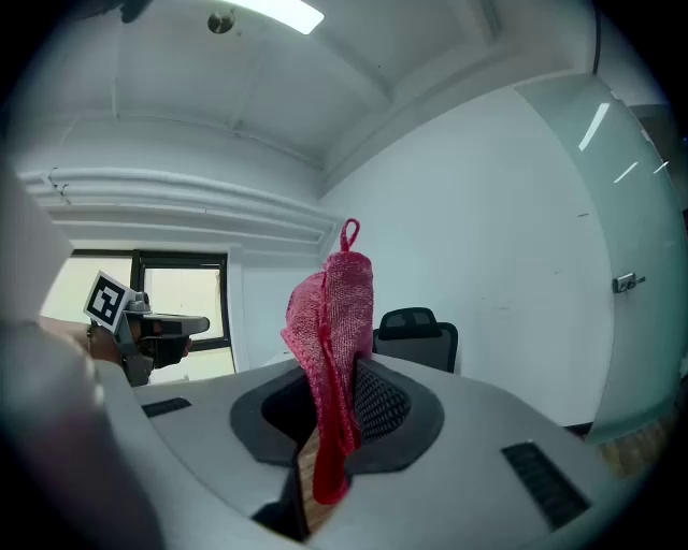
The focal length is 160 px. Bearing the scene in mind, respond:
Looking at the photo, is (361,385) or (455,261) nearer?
(361,385)

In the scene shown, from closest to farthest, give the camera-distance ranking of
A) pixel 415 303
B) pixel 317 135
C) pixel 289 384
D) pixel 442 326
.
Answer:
pixel 289 384, pixel 442 326, pixel 415 303, pixel 317 135

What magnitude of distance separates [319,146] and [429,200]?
1915mm

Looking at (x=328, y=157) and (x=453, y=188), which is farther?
(x=328, y=157)

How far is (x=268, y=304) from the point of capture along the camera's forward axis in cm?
150.7

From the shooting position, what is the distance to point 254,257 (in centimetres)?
150.7

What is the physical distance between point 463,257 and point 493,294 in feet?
1.02

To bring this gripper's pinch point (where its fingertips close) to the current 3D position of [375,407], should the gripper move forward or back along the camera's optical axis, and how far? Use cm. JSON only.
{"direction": "back", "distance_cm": 3.4}

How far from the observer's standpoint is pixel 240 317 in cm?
129.1

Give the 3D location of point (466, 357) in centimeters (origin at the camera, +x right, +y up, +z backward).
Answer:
(82.6, -57.7, -87.9)

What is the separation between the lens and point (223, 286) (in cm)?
143.3

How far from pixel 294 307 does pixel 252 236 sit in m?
1.74

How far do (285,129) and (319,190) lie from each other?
0.96 m

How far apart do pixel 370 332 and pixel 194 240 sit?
1.73 metres

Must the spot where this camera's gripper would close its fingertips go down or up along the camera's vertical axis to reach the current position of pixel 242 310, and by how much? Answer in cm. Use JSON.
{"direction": "down", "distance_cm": 29.8}

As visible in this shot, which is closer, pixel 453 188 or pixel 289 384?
pixel 289 384

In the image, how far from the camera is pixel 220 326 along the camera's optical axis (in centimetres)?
137.8

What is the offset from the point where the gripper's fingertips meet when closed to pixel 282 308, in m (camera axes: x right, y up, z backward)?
(-0.634, -0.323, -1.488)

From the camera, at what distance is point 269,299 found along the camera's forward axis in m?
1.53

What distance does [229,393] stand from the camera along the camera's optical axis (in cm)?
4.9

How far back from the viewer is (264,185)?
1620 mm

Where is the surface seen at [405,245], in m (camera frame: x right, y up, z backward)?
(0.489, 0.216, -1.239)

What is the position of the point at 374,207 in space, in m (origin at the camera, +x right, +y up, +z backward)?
(0.283, 0.606, -1.449)

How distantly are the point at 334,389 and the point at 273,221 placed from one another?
1682 mm

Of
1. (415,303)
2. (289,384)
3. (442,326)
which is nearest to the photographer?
(289,384)

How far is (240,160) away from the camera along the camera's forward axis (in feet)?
4.73

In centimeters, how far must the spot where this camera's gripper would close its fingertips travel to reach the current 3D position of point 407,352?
96.1
